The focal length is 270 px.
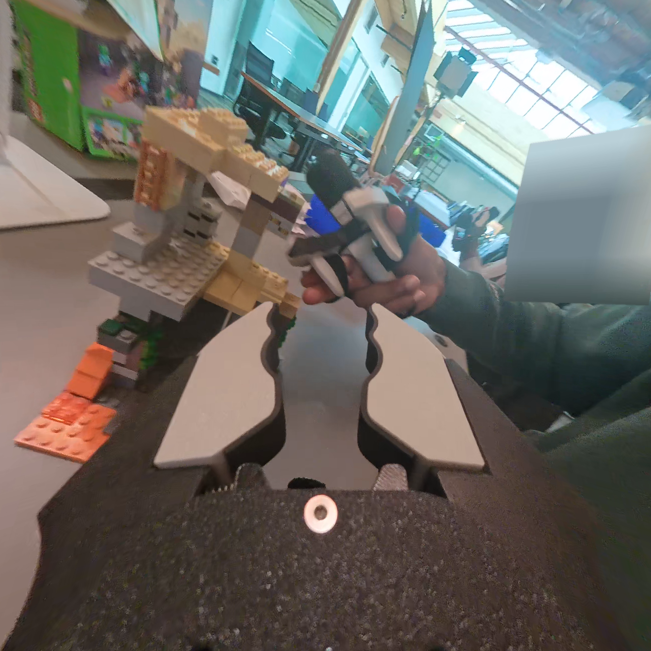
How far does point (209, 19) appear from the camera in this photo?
0.410 m

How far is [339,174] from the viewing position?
0.292 meters

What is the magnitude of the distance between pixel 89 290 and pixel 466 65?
341.1 cm

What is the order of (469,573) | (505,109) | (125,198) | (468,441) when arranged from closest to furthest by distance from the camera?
(469,573), (468,441), (125,198), (505,109)

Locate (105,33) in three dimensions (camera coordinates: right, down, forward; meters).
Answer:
(-0.204, -0.272, 0.254)

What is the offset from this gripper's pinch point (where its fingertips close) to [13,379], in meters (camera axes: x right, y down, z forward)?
(-0.190, 0.042, 0.023)

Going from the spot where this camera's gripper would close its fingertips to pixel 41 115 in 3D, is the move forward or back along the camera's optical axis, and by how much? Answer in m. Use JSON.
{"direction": "forward", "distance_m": 0.214}

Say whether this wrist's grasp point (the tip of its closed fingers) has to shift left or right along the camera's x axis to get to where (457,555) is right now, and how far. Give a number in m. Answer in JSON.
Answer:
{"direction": "right", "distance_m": 0.023}

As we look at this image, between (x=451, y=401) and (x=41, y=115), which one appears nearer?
(x=451, y=401)

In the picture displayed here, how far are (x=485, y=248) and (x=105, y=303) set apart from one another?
127.76 inches

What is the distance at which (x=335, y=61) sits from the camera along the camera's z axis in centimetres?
429.7

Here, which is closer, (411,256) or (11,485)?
(11,485)

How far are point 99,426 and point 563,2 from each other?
5.745 m

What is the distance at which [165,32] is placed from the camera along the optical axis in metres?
0.371

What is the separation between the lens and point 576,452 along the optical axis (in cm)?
26.1

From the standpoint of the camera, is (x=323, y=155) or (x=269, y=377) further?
(x=323, y=155)

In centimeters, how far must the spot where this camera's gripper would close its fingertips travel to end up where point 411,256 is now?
17.1

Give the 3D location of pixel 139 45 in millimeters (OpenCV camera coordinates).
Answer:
(-240, -363, 354)

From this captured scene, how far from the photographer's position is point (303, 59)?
188.81 inches

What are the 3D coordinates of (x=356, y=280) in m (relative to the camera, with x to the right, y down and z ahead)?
(0.033, -0.047, 0.286)

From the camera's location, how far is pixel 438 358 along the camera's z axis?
0.305ft

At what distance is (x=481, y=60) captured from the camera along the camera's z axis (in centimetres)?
482.2

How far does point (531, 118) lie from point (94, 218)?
695.4 cm

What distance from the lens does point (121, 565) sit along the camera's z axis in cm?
4.2

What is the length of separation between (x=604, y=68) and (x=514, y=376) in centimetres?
541.6

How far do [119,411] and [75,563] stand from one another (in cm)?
16.6

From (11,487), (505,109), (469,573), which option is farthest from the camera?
(505,109)
